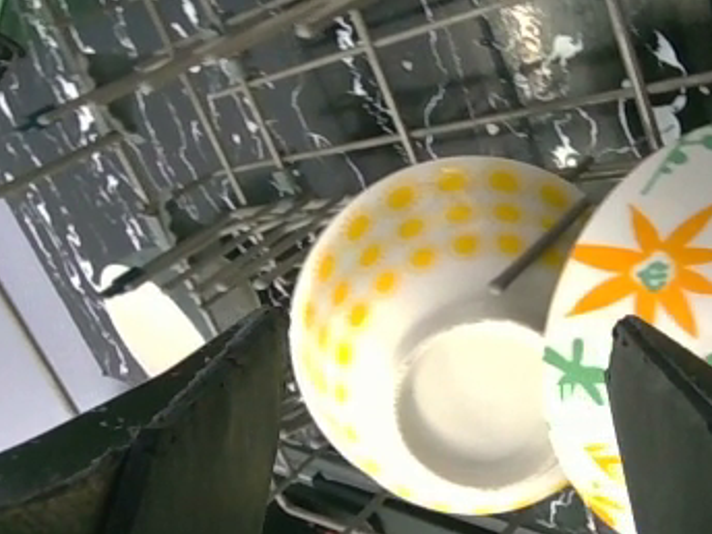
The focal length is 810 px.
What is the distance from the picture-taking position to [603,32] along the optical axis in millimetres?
286

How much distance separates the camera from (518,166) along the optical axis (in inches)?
9.92

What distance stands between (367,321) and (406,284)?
0.051 feet

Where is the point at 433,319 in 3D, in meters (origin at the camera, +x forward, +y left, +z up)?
(0.220, -0.021, -0.014)

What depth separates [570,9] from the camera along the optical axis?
0.290m

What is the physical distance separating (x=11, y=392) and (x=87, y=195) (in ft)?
0.903

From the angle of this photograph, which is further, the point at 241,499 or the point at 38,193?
the point at 38,193

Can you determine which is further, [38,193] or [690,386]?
[38,193]

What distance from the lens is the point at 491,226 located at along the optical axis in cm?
22.9

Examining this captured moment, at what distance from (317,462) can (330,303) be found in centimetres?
42.5

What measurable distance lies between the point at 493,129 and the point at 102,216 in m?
0.418

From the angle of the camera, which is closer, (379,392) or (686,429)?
(686,429)

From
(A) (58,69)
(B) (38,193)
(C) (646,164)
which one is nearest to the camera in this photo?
(C) (646,164)

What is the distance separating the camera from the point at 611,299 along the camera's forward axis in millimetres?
178

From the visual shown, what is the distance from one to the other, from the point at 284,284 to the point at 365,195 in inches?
11.01

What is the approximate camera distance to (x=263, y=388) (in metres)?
0.133

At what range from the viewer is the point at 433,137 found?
14.75 inches

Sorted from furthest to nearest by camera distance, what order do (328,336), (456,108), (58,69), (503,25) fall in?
(58,69)
(456,108)
(503,25)
(328,336)

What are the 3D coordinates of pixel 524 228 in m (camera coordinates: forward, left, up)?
(0.230, -0.049, 0.011)

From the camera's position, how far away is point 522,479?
0.223 m

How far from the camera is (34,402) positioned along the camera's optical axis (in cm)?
85.8

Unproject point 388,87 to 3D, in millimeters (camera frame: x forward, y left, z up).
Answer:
(359, -15, 80)

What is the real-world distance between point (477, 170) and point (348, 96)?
0.544 ft
